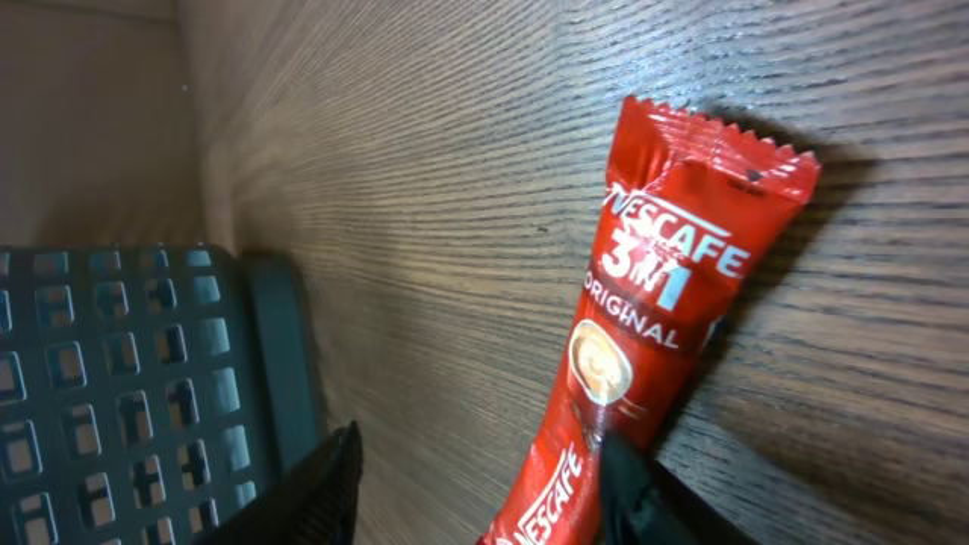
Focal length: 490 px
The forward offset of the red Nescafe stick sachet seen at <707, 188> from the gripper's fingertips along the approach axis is 0.006 m.
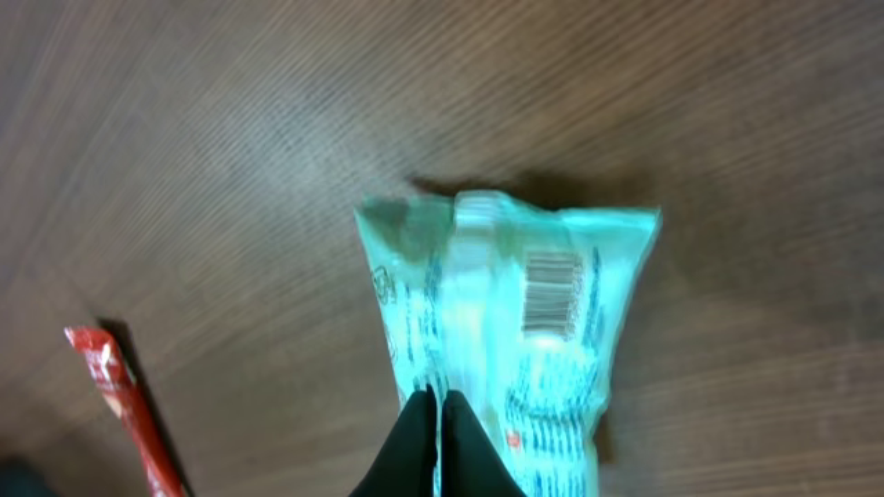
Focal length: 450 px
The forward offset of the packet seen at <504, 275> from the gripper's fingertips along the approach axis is 0.032 m.
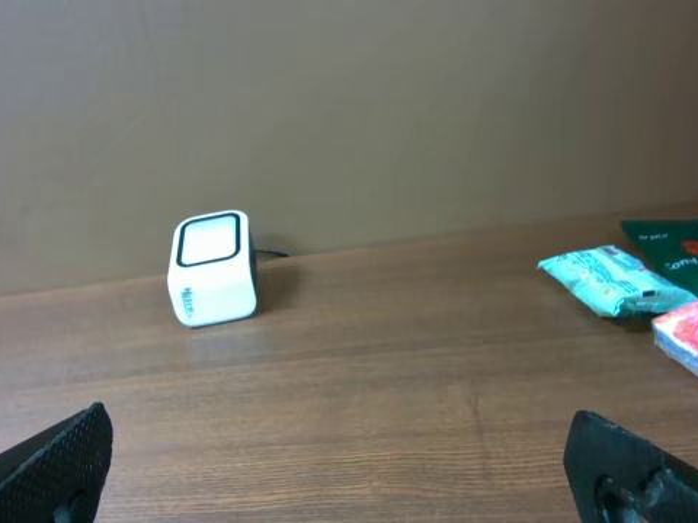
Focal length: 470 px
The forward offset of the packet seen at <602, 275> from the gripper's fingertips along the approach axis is 0.305 m.
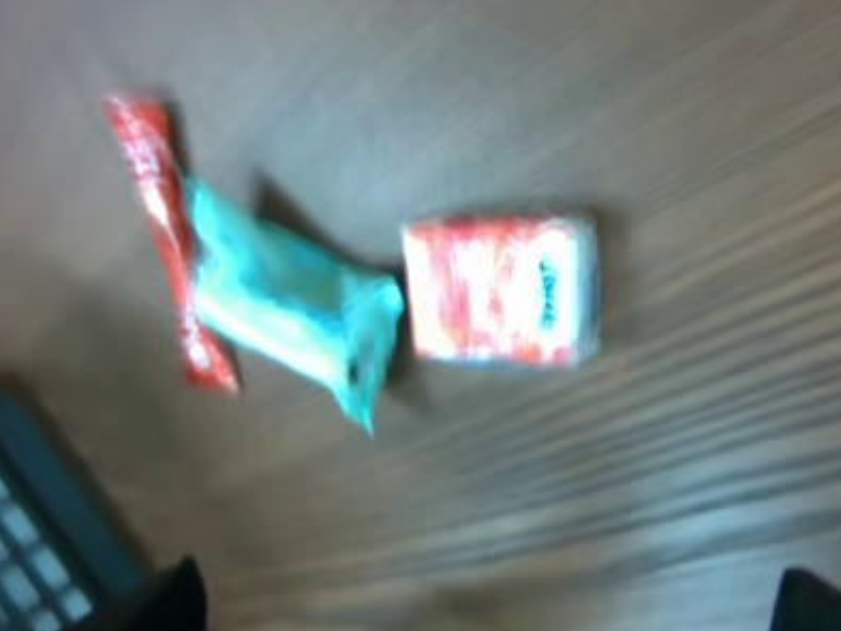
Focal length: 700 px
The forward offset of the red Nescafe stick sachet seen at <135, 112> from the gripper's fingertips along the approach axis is 0.288 m.
